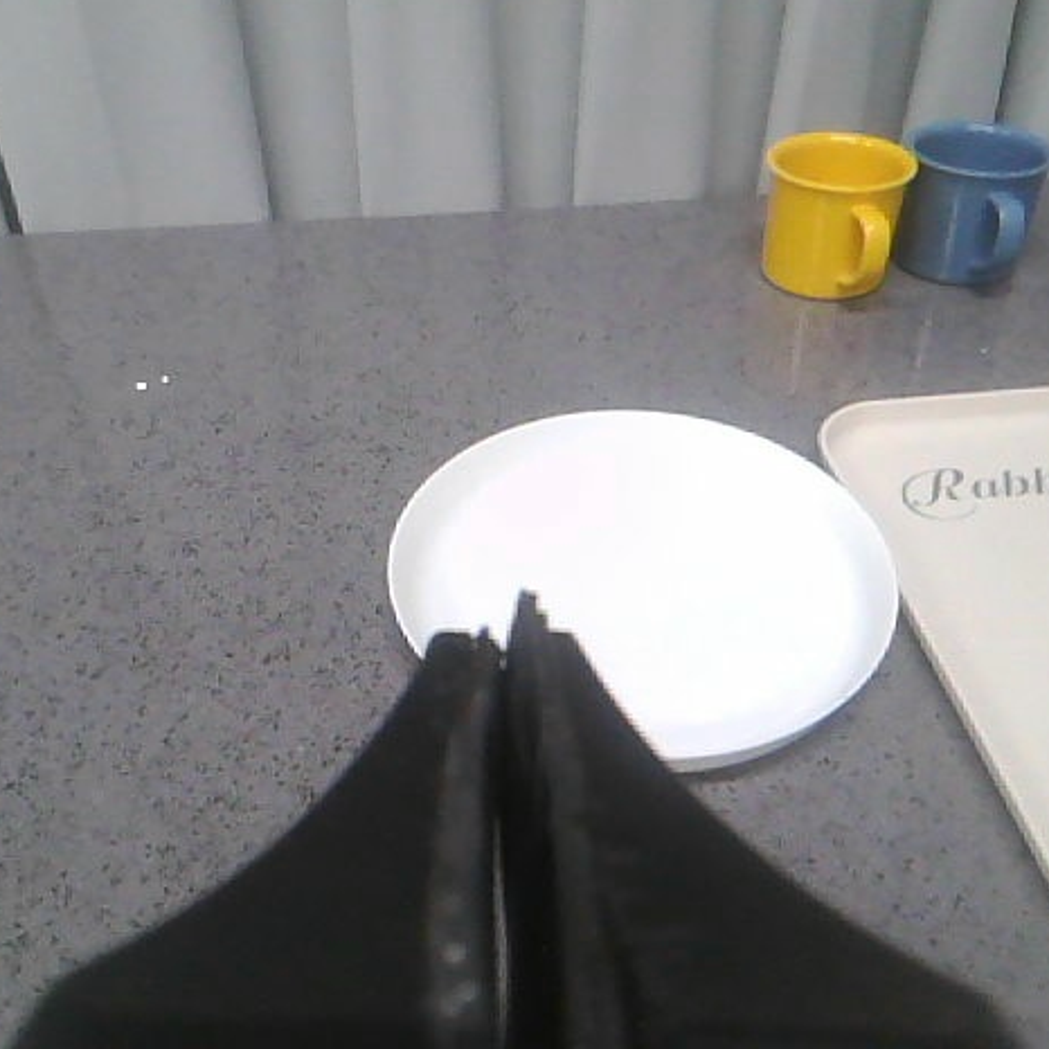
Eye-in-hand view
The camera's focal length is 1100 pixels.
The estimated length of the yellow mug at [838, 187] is 9.4 centimetres.
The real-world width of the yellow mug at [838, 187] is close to 6.6 centimetres.
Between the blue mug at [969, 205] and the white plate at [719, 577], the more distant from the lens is the blue mug.
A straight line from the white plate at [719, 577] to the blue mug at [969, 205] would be 27.5 centimetres long.
